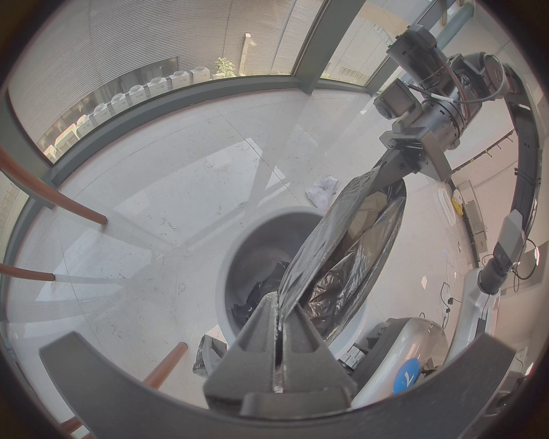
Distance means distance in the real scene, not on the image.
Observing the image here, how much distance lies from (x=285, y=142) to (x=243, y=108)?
0.279 m

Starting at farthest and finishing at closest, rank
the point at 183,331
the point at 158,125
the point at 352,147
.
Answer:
1. the point at 352,147
2. the point at 158,125
3. the point at 183,331

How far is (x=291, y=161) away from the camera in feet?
1.820

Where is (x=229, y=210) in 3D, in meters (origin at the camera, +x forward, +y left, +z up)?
(0.425, 0.132, 0.028)

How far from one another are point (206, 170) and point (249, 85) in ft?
1.944

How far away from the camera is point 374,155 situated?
79.3 cm

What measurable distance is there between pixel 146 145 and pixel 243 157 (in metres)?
0.376

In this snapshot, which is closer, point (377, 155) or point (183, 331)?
point (183, 331)

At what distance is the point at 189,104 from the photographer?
0.504 metres

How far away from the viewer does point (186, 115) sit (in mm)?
490

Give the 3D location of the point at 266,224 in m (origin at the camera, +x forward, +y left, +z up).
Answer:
(0.183, 0.010, -0.006)

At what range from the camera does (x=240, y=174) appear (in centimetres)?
47.3

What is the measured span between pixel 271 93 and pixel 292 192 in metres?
0.682

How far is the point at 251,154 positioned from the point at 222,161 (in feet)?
0.356

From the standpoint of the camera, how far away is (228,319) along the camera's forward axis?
0.451ft

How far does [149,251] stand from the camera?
32.1 cm

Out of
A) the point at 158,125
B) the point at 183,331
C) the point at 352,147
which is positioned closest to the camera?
the point at 183,331

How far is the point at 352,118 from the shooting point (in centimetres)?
89.5

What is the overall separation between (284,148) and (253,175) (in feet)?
0.644

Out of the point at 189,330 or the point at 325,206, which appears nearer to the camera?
the point at 189,330

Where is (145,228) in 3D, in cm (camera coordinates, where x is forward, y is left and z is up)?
(33.5, 36.2, -2.5)

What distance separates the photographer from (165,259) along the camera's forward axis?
0.331 meters

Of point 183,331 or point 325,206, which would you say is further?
point 325,206
